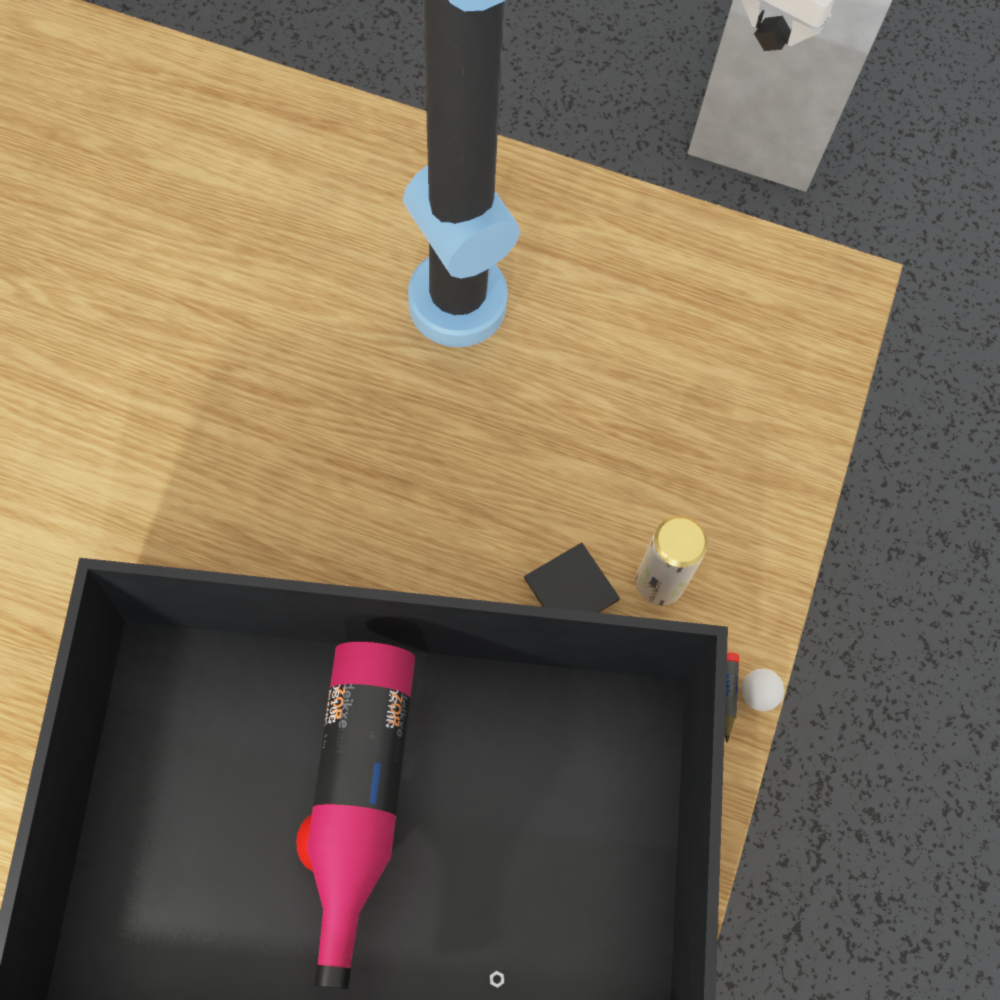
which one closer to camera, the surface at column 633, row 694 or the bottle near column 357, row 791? The bottle near column 357, row 791
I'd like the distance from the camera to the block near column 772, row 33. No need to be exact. About 1.4 meters
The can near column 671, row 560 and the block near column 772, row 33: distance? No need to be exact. About 0.6 meters
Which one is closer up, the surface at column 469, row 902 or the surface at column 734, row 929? The surface at column 469, row 902
